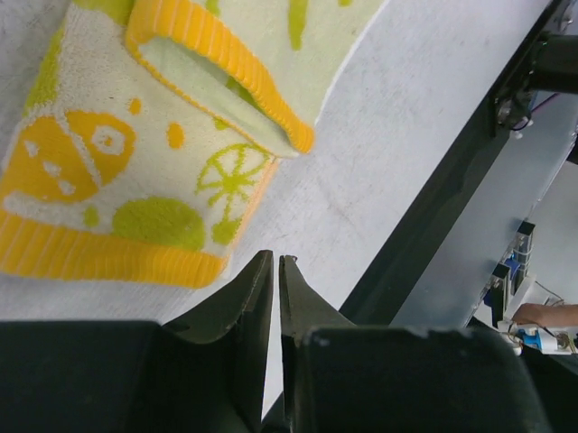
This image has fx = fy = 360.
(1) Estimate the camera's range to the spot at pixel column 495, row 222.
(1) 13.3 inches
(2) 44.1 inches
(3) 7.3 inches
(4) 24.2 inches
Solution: 4
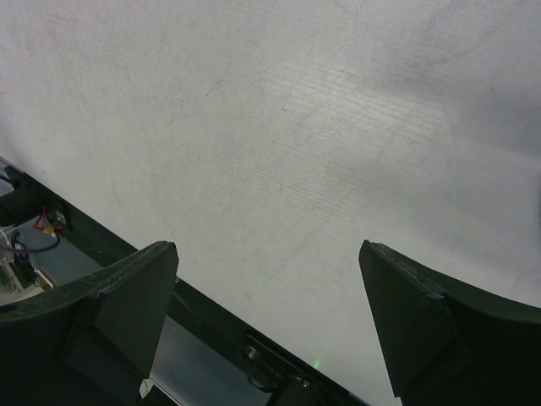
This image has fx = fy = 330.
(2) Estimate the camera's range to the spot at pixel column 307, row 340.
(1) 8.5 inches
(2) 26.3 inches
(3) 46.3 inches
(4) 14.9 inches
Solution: 4
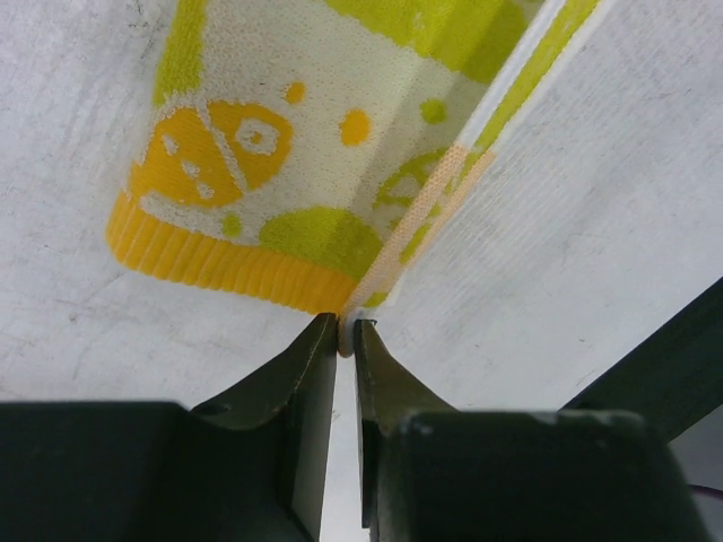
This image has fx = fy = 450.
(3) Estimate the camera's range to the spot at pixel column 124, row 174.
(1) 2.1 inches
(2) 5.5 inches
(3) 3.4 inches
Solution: 2
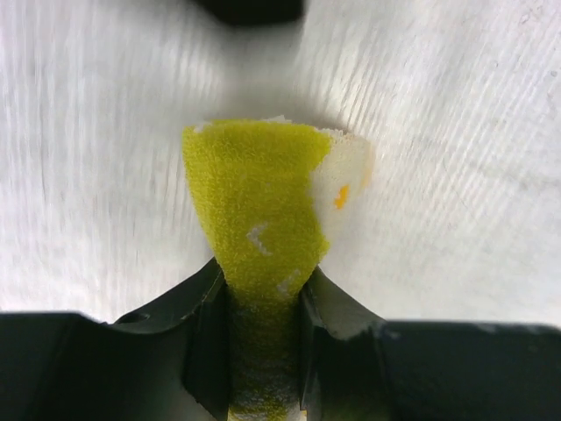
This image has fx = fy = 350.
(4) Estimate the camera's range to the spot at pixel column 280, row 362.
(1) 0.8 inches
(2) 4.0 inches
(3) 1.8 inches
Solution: 2
